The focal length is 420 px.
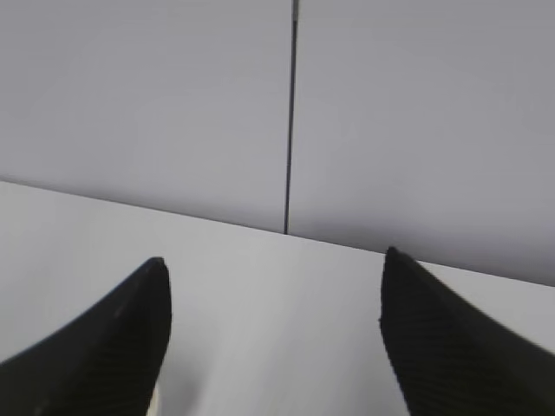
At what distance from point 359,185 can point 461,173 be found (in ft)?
0.317

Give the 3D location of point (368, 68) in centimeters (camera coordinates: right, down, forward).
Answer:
(7.2, -10.0, 34.5)

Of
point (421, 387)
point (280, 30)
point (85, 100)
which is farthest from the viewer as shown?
point (85, 100)

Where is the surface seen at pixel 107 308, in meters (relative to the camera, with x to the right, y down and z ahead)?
(-0.036, 0.024, 0.090)

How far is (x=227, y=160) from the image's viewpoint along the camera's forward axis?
1.496 ft

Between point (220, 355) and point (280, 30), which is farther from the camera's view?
point (220, 355)

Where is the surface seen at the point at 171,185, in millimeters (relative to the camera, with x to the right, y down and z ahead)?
(-129, -9, 506)

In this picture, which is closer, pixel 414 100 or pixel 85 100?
pixel 414 100

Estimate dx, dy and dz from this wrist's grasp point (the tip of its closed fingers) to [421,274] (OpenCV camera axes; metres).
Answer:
(0.036, -0.005, -0.016)

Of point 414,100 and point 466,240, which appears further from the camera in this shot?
point 466,240

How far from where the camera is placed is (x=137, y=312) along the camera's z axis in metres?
0.094

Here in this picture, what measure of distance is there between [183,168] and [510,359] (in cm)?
43.8

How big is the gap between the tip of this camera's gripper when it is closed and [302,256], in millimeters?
340

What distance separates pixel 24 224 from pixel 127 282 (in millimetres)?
450

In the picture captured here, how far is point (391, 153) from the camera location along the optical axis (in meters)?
0.401

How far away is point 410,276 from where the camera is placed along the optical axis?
0.339 feet

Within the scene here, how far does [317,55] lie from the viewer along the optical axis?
13.64 inches

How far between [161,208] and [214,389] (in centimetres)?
25.3

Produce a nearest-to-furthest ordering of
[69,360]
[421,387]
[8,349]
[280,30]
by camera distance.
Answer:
[69,360] < [421,387] < [280,30] < [8,349]

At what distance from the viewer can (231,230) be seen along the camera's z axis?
48.0 cm

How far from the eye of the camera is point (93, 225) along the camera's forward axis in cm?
47.9

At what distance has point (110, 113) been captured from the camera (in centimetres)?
44.6

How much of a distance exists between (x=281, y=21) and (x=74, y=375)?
0.312m

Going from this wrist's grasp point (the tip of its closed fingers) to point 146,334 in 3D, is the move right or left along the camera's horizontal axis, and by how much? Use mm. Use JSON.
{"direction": "left", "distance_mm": 30}

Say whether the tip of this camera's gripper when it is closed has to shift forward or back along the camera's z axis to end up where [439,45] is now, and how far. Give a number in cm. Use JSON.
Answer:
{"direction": "forward", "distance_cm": 19.9}

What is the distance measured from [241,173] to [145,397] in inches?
14.61

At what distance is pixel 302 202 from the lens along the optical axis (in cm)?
47.5
